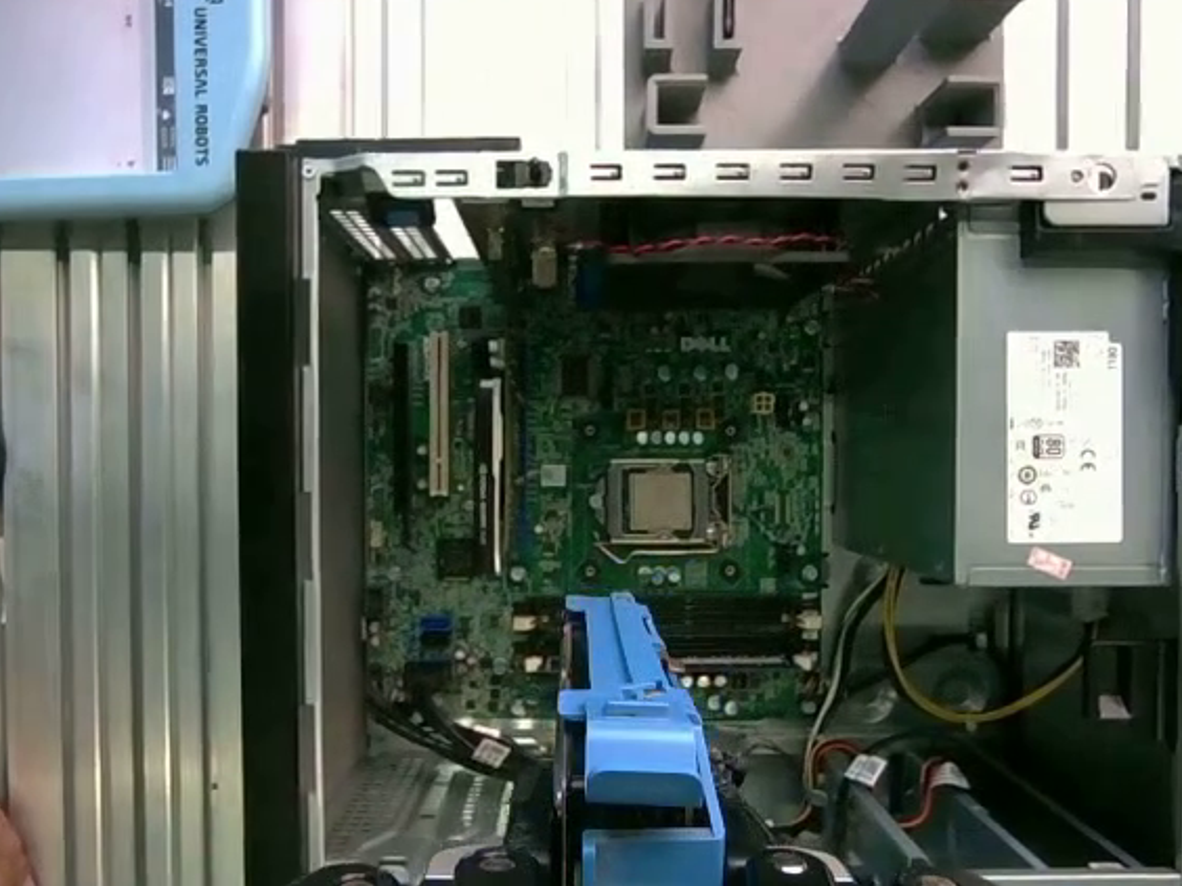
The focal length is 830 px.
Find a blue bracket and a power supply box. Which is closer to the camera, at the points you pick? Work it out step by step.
Blue bracket: pixel (638, 763), depth ≈ 12.6 cm
Power supply box: pixel (1036, 409), depth ≈ 30.2 cm
Depths: 12.6 < 30.2
Answer: blue bracket
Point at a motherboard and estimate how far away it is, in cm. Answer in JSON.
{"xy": [638, 417], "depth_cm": 43.9}
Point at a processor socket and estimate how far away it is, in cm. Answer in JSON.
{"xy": [665, 501], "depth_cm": 43.9}
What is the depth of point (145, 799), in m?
0.468
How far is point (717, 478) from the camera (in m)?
0.440
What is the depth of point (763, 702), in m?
0.447
